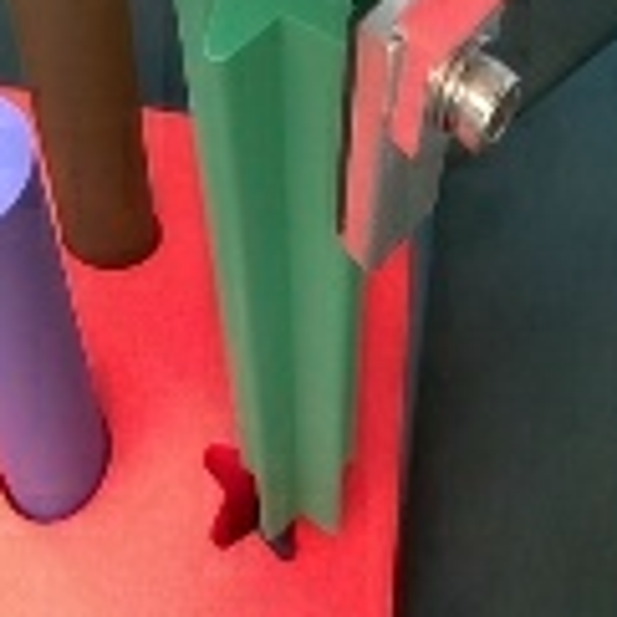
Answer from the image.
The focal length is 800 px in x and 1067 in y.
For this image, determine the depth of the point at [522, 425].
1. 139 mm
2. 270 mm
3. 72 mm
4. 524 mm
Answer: 2. 270 mm
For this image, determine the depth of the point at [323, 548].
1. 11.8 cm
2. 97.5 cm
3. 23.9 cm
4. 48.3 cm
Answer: 3. 23.9 cm
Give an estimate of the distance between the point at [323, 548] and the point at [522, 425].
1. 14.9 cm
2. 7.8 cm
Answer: 2. 7.8 cm
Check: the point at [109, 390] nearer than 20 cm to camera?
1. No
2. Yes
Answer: 1. No
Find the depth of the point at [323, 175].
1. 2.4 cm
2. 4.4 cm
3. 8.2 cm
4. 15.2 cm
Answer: 4. 15.2 cm
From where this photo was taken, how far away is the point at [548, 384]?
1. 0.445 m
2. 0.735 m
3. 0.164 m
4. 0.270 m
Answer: 4. 0.270 m
